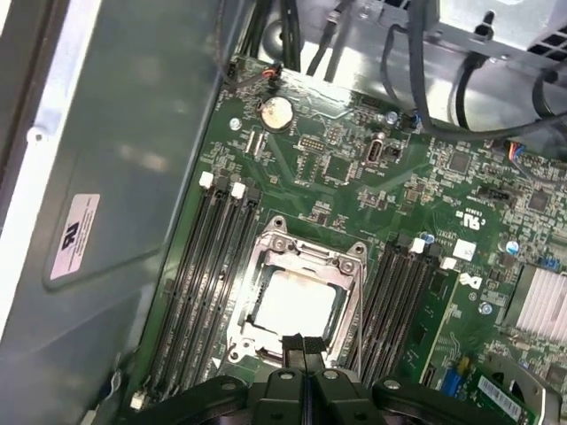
The distance from the camera to the motherboard socket at (275, 243) comes out to 22.7 cm.
Between point (206, 104) and point (230, 398), the lens is nearest to point (230, 398).
A string stretched from the cpu at (297, 305) to the motherboard socket at (275, 243) would measure 4.3 cm.
Seen from the camera, the cpu at (297, 305) lies at a depth of 22.8 cm.
The z-distance from the camera to point (104, 52) is 10.1 cm.
